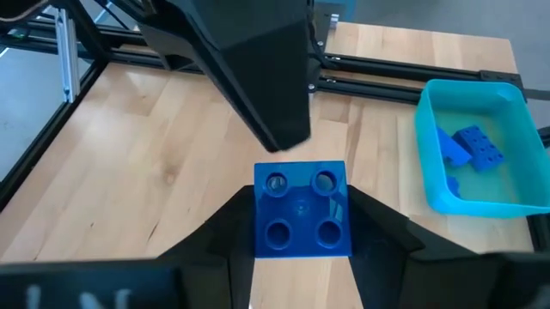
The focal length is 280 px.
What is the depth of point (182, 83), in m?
0.510
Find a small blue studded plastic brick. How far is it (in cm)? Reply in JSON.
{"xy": [455, 154], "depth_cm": 38.3}
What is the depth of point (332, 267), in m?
0.345
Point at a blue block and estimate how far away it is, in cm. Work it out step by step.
Location: (301, 188)
Endpoints: (301, 162), (303, 257)
Size in pixels = √((303 - 301)² + (257 - 162)²) = 95 px
True size ≈ 3.2 cm
Distance = focal length × true size / size in pixels = 280 × 3.2 / 95 = 9.4 cm
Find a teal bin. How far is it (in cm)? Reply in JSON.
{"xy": [504, 192], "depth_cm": 37.8}
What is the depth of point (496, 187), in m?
0.382
